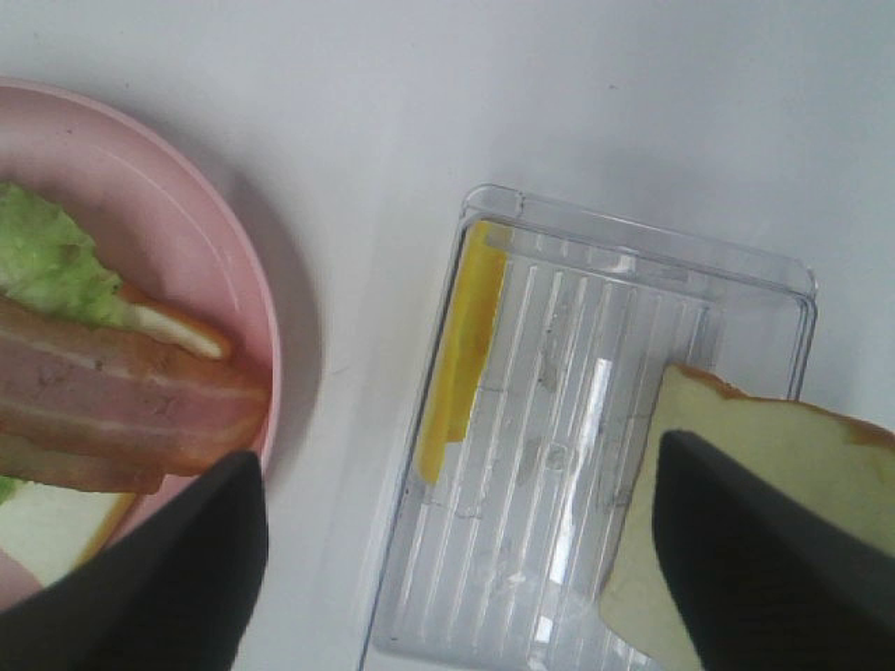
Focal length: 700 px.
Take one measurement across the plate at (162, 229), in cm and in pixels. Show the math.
Actual size ≈ 13.6 cm
Edge pixels: (12, 79), (280, 374)
Size in pixels = √((280 - 12)² + (374 - 79)²) = 399 px
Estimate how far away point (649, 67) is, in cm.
29.8
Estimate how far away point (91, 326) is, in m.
0.25
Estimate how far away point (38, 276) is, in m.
0.25
